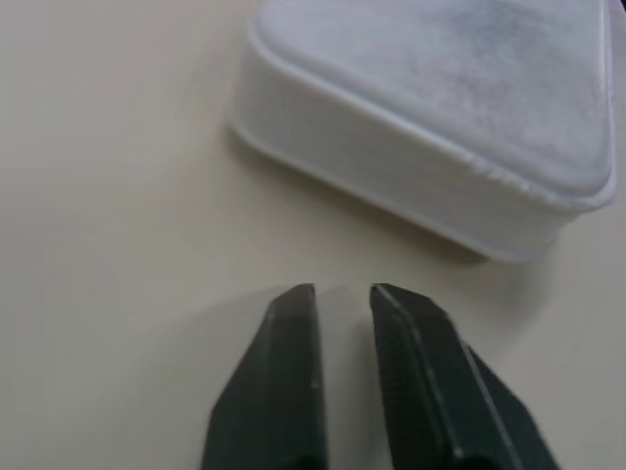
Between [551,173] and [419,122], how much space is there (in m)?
0.028

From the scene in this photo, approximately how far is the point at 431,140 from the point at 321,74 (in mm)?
24

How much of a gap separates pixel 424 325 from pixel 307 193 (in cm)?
5.1

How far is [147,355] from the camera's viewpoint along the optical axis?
0.085m

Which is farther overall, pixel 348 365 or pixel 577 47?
pixel 577 47

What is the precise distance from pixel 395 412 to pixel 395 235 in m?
0.053

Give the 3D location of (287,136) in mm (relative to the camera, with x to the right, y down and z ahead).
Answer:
(-6, -21, 109)

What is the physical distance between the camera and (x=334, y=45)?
0.101 metres

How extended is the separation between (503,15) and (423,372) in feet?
0.342

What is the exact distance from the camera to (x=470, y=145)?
9.9cm

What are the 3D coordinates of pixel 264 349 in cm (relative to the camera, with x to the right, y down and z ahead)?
(-0.7, 1.6, 6.9)

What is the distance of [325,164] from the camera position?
0.365 feet

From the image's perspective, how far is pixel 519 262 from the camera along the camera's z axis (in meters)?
0.129

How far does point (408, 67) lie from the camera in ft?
0.343

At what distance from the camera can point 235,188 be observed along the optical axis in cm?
11.0

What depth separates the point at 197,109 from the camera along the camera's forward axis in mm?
119

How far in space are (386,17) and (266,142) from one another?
3.8 cm

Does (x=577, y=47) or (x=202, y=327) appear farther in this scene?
(x=577, y=47)

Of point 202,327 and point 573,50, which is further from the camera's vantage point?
point 573,50

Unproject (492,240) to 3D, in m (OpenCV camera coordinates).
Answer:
(0.040, 0.001, 0.114)

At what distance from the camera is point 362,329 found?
0.102 m
